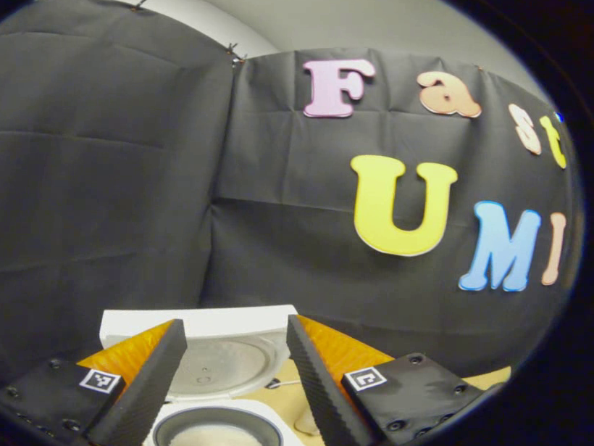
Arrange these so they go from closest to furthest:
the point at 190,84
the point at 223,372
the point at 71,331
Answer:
the point at 223,372 → the point at 71,331 → the point at 190,84

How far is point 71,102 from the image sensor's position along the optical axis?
12.82 inches

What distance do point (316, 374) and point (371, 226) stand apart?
709 millimetres

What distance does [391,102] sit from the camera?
71.7 cm

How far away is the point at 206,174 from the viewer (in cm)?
83.1

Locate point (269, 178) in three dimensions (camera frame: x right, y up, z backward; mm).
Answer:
(-100, 187, -845)

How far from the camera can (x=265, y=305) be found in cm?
85.4

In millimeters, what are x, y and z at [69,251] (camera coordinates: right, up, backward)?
(-627, -99, -411)

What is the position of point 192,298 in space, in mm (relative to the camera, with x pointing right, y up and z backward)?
(-415, -361, -834)

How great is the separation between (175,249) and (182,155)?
0.40 metres

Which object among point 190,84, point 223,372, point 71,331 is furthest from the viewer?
point 190,84

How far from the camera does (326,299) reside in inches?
31.18

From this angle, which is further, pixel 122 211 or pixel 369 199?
pixel 369 199

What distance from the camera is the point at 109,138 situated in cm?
47.5

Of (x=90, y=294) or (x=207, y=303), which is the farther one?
(x=207, y=303)

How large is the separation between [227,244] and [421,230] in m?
0.72

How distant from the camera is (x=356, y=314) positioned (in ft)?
2.50

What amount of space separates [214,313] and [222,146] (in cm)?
85.3

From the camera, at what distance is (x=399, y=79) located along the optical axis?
69.2 centimetres

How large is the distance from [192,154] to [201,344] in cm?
76.1

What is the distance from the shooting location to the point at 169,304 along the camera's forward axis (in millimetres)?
737

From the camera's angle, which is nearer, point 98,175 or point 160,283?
point 98,175

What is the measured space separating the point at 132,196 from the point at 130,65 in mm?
549
